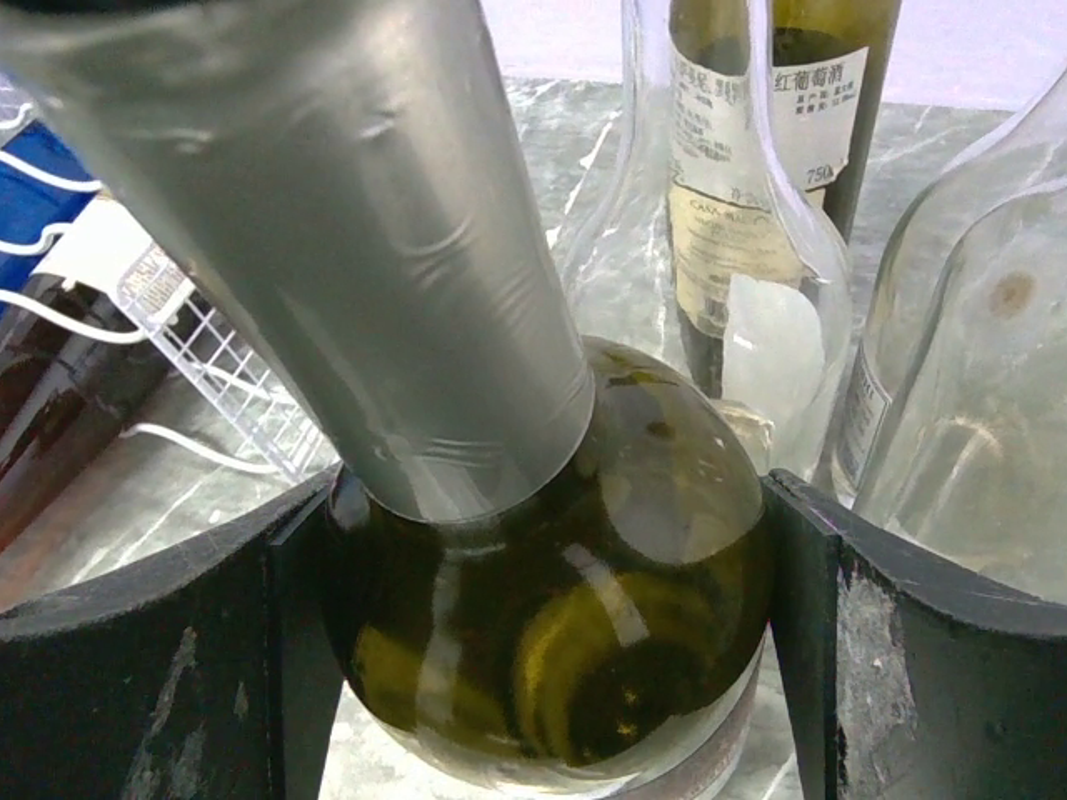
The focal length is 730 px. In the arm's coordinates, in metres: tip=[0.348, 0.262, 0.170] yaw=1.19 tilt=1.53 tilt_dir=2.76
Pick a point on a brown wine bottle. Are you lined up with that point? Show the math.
Brown wine bottle: at (55, 390)
Spot straight below the gripper: (632, 701)
Offset right in the image ≈ -0.262 m
Offset up in the image ≈ 0.131 m
Image right, in the arm's axes = (cos(yaw), sin(yaw)) = (cos(1.19), sin(1.19)) = (0.372, 0.928)
Image up, in the arm's axes = (-sin(yaw), cos(yaw)) = (-0.928, 0.372)
Move = offset right × image right + offset up × image up = -0.262 × (0.372, 0.928) + 0.131 × (-0.928, 0.372) = (-0.219, -0.194) m
Goal = tip + move = (0.348, 0.262) + (-0.219, -0.194) = (0.129, 0.068) m
Length of the move = √((-0.219)² + (-0.194)²) = 0.293 m
Lined up (within 0.02 m)? 0.293 ≥ 0.02, so no
